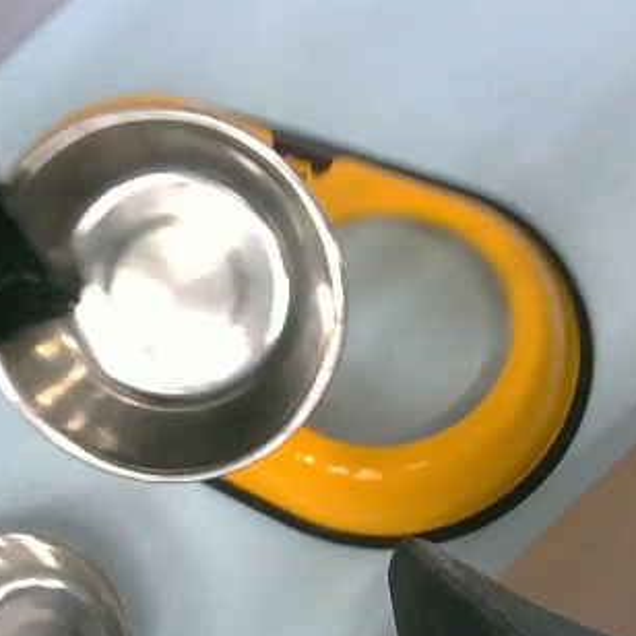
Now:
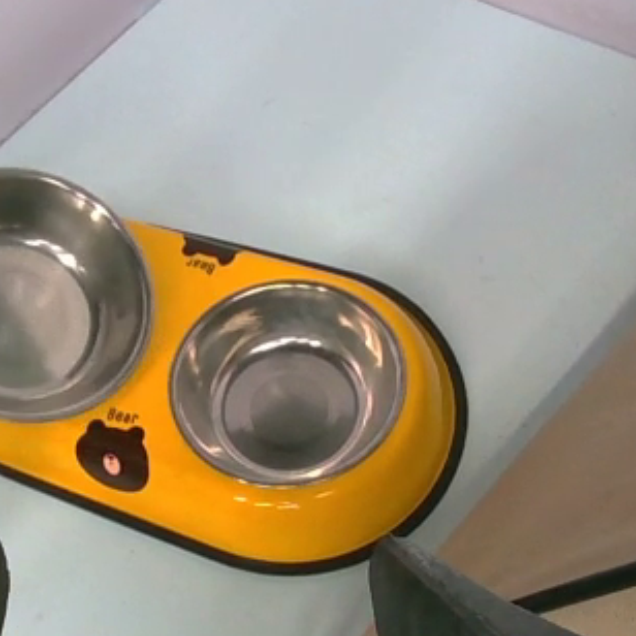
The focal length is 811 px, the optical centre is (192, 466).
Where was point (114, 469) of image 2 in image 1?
hidden
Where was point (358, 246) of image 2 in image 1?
[480, 151]
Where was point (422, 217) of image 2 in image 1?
[564, 117]
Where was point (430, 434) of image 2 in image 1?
[545, 398]
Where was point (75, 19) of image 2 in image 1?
out of view
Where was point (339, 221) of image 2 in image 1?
[460, 117]
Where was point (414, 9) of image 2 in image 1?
out of view
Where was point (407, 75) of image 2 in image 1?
out of view
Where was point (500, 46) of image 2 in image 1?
out of view
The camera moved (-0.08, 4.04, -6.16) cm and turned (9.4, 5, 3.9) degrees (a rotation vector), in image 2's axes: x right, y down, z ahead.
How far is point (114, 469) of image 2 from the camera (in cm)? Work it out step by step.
Same point in image 1: hidden, so can't triangulate
Depth by eye ≈ 49.1 cm
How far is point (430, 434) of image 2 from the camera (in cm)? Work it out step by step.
Same point in image 1: (545, 398)
Lens distortion: small
With the camera's turn undone = (545, 398) rotated by (-9.4, -5, -3.9) degrees = (462, 511)
Disparity in y = 511 - 434 = 77 px
Pixels from centre = 511 - 466 = 45 px
Depth = (focal length × move down - pixels from centre × move ahead) / disparity = (811 × 4.04 - 45 × (-6.16)) / 77 = (3276.44 - (-277.2)) / 77 = 3553.64 / 77 = 46.2 cm
